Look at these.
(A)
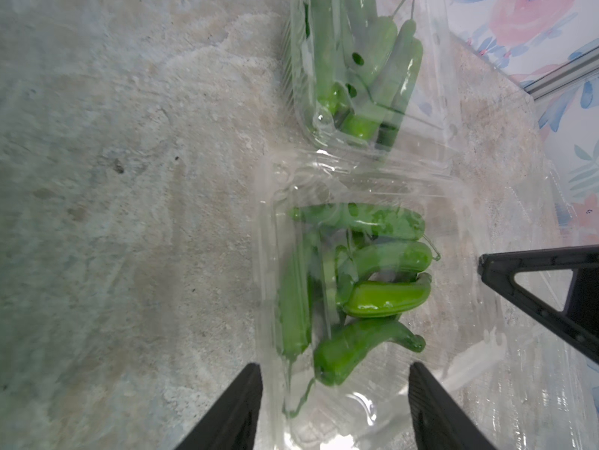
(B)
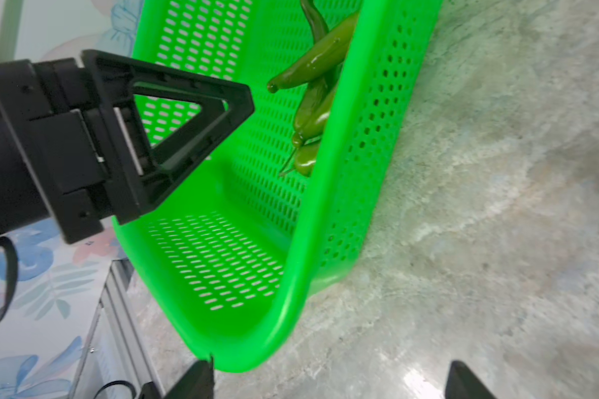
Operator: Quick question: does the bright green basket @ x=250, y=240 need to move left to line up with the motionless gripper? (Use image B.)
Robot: nope
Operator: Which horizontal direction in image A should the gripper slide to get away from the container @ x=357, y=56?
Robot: left
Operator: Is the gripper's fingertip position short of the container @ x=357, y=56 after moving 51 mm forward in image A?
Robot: yep
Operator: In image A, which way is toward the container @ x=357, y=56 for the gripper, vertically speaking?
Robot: up
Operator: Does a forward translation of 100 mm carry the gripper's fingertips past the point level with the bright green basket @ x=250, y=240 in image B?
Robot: nope
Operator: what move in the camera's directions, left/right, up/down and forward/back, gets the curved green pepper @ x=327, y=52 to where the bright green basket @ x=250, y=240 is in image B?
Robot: left by 69 mm, then down by 131 mm, then forward by 60 mm
